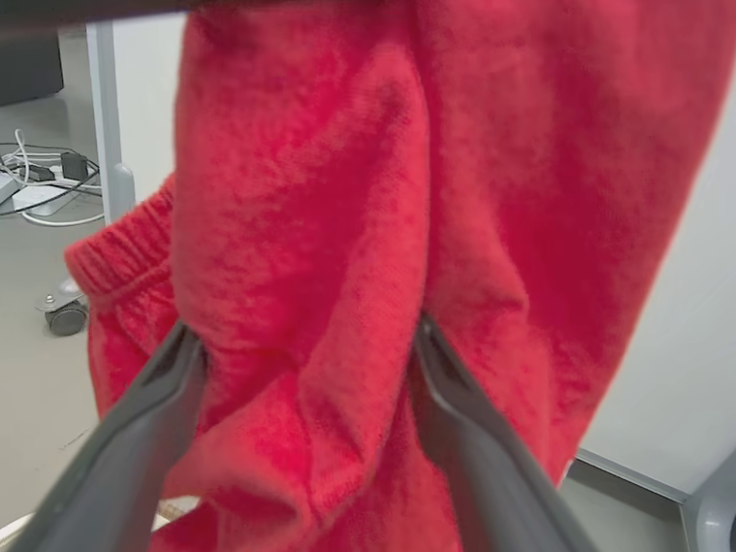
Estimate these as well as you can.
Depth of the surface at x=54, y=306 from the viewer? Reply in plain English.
It's roughly 69.9 centimeters from the lens.
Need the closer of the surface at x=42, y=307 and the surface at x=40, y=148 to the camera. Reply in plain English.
Closer: the surface at x=42, y=307
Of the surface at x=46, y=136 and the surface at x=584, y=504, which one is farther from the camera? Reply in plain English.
It's the surface at x=46, y=136.
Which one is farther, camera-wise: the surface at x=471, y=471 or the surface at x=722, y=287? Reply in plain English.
The surface at x=722, y=287 is farther.
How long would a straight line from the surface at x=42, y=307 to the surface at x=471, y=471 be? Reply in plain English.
Looks like 82.2 centimeters.
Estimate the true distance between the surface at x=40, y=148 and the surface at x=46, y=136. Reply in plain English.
It's about 11.5 centimeters.
